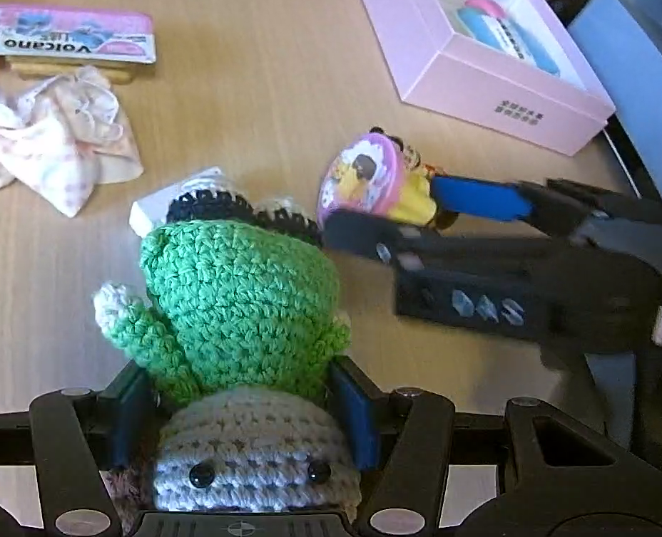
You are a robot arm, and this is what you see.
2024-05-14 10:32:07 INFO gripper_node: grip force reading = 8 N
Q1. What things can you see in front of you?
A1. I can see a crochet doll, a pink open box, a pink round trinket, a crumpled cloth, a small pink and white pack, and black robot gripper parts on a wooden surface.

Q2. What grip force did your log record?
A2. The log recorded a grip force of 8 N.

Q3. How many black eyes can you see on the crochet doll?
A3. You can see two black eyes on the doll.

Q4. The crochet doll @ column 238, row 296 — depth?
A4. I'd say 12.8 cm.

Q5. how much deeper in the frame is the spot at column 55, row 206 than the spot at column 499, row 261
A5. 3.0 cm, approximately.

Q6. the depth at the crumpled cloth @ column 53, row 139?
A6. 18.9 cm from the camera.

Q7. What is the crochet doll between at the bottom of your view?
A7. The jaws of a black gripper

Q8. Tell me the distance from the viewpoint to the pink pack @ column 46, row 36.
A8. Maybe 22.0 cm.

